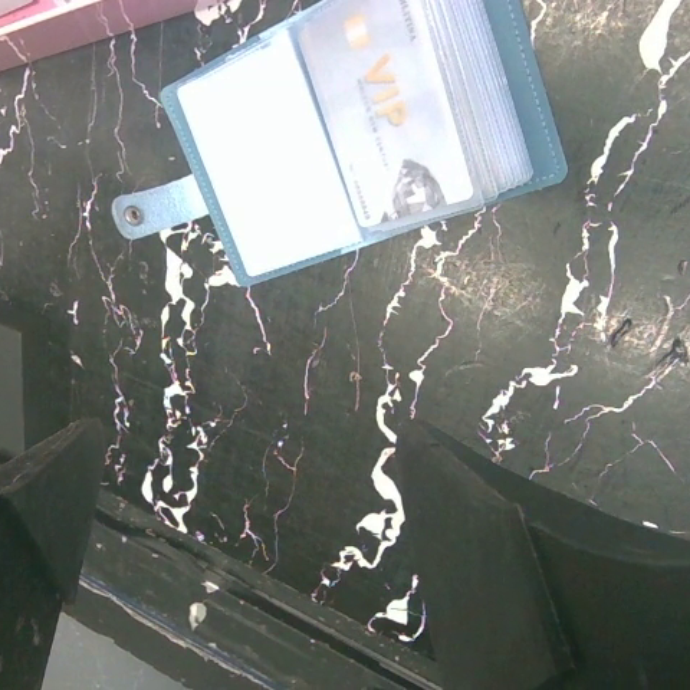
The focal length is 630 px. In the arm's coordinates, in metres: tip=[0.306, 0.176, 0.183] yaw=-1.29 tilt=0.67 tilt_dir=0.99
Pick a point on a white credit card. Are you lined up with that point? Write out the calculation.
White credit card: pixel (368, 49)
Spot straight below the gripper: (414, 271)
Gap right in the image ~ -0.020 m
Gap up in the image ~ 0.092 m
Image right, in the arm's axes = (cos(yaw), sin(yaw)) = (cos(-1.29), sin(-1.29)) = (0.277, -0.961)
Image up, in the arm's axes = (-sin(yaw), cos(yaw)) = (0.961, 0.277)
Move = gap right * image right + gap up * image up = -0.020 * (0.277, -0.961) + 0.092 * (0.961, 0.277) = (0.083, 0.045) m
Target = tip + move = (0.306, 0.176) + (0.083, 0.045) = (0.389, 0.221) m
Length of the move = sqrt(0.083**2 + 0.045**2) = 0.094 m
Lined up (within 0.02 m)? 0.094 >= 0.02, so no
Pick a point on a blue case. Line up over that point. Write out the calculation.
Blue case: pixel (151, 209)
Spot straight below the gripper: (414, 271)
Gap right in the image ~ -0.127 m
Gap up in the image ~ 0.023 m
Image right, in the arm's axes = (cos(yaw), sin(yaw)) = (cos(-1.29), sin(-1.29)) = (0.277, -0.961)
Image up, in the arm's axes = (-sin(yaw), cos(yaw)) = (0.961, 0.277)
Move = gap right * image right + gap up * image up = -0.127 * (0.277, -0.961) + 0.023 * (0.961, 0.277) = (-0.013, 0.128) m
Target = tip + move = (0.306, 0.176) + (-0.013, 0.128) = (0.293, 0.304) m
Length of the move = sqrt((-0.013)**2 + 0.128**2) = 0.129 m
Lined up to begin with (within 0.02 m)? 0.129 >= 0.02, so no
